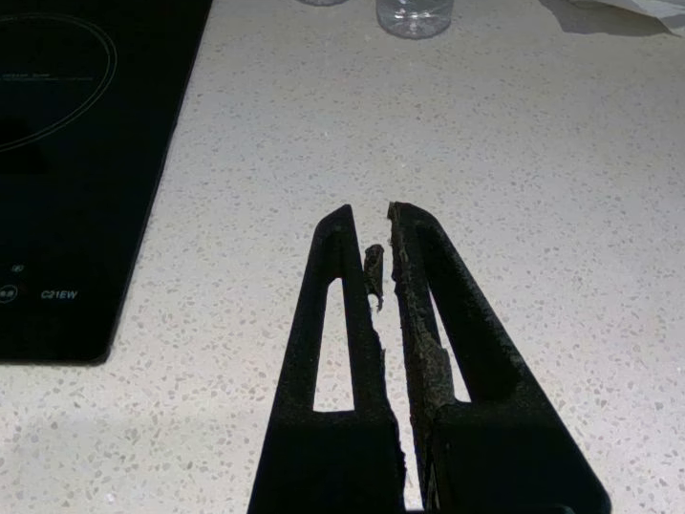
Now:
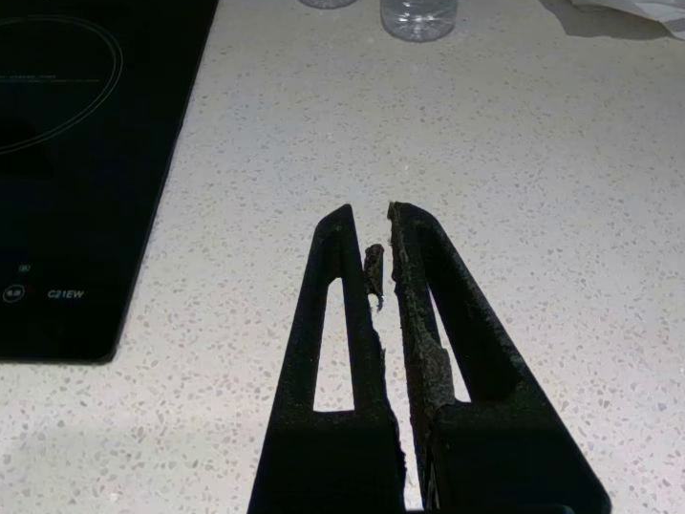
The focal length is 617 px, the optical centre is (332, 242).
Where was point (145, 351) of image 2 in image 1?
[139, 351]
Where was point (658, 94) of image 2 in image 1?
[655, 90]
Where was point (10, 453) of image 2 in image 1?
[2, 455]
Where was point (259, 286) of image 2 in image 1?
[254, 285]
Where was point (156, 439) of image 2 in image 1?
[150, 440]
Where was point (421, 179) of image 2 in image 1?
[417, 177]
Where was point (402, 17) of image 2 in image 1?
[398, 14]
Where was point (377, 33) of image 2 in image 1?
[373, 30]
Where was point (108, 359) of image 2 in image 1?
[102, 360]
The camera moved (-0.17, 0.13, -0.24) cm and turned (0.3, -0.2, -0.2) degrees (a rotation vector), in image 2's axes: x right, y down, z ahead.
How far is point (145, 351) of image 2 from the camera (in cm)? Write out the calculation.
In image 1: (139, 351)
Lens distortion: small
With the camera's turn undone = (139, 351) rotated by (-0.3, 0.2, 0.2) degrees = (141, 354)
Parallax in x = 141 - 145 = -4 px, too small to triangulate
Depth ≈ 33.4 cm
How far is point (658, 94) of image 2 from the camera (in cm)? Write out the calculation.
In image 1: (655, 90)
Lens distortion: small
With the camera's turn undone = (655, 90) rotated by (-0.3, 0.2, 0.2) degrees = (658, 94)
Parallax in x = 658 - 658 = 0 px, too small to triangulate
Depth ≈ 46.2 cm
